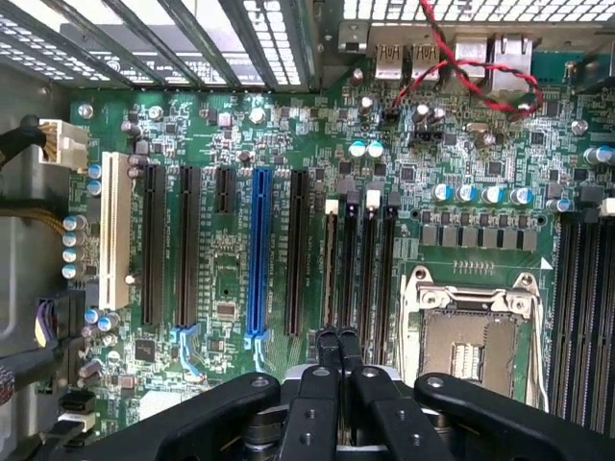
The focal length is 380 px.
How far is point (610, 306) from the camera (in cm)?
19.7
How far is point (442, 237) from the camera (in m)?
0.20
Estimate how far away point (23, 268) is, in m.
0.20
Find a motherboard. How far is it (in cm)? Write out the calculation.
Location: (246, 221)
Endpoints: (67, 259), (560, 227)
Apparent size = sqrt((560 - 67)^2 + (259 - 227)^2) = 494 px
Physical size: about 27.1 cm
Distance from the camera = focal length * physical size / apparent size = 380 * 27.1 / 494 = 20.8 cm
